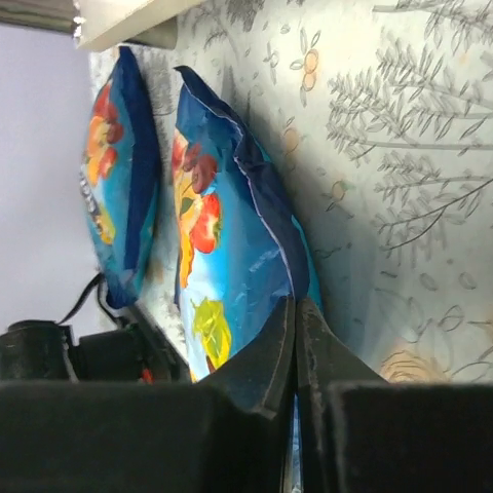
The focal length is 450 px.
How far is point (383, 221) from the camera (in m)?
0.17
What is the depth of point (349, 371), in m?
0.08
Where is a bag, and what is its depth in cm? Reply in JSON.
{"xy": [120, 172], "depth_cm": 36.5}
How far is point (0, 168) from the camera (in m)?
0.62
